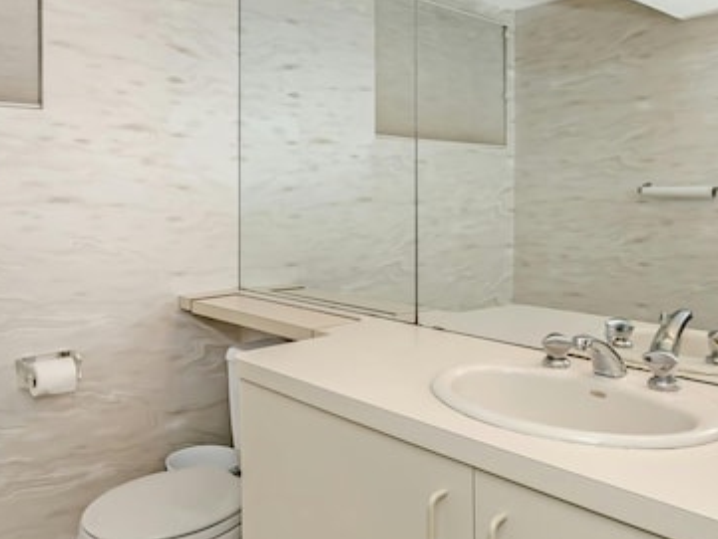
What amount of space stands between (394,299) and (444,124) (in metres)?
0.59

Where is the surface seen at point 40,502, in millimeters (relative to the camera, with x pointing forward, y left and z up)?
(1934, 976, -712)

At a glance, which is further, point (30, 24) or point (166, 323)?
point (166, 323)

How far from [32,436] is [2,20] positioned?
1.22m

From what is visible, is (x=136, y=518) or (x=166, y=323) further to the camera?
(x=166, y=323)

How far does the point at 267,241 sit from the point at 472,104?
35.3 inches

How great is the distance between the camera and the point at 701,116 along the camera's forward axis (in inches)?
51.8

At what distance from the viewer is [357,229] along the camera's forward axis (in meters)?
2.22

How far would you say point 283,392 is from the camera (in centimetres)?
132

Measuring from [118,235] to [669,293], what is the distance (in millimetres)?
1612

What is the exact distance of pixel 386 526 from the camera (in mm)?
1104

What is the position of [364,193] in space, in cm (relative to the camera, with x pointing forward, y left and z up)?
(221, -2, 27)

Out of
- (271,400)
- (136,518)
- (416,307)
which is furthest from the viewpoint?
(416,307)

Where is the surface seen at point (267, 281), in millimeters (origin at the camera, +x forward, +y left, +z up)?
(2321, 338, -43)

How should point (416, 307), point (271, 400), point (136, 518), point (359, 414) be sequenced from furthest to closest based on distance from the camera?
point (416, 307) > point (136, 518) > point (271, 400) > point (359, 414)

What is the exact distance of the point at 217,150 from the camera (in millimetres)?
2279

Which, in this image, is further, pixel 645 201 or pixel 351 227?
pixel 351 227

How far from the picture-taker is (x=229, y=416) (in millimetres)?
2353

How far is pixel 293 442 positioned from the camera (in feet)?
4.26

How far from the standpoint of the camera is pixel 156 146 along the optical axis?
6.94ft

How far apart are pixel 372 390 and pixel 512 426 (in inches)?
11.7

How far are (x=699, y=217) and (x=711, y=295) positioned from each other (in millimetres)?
165

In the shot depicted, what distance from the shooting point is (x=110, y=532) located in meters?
1.54
